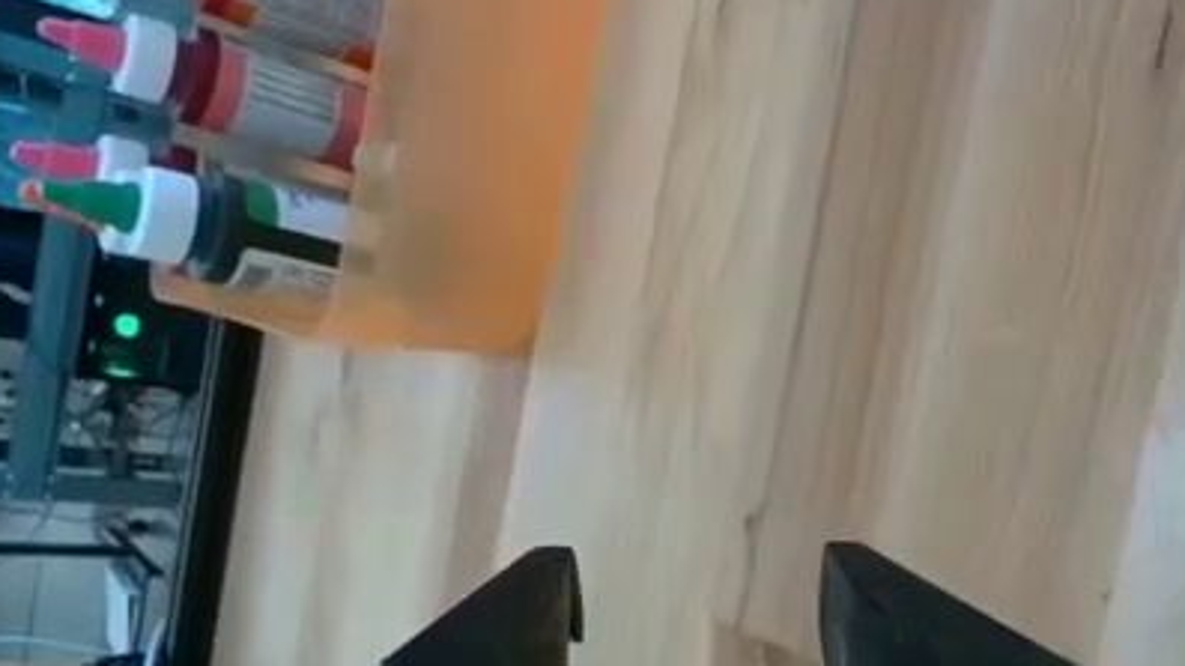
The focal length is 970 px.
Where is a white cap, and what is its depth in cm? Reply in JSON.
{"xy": [150, 43], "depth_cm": 32.2}
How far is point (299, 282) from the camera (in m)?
0.304
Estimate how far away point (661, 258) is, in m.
0.249
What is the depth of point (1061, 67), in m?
0.171
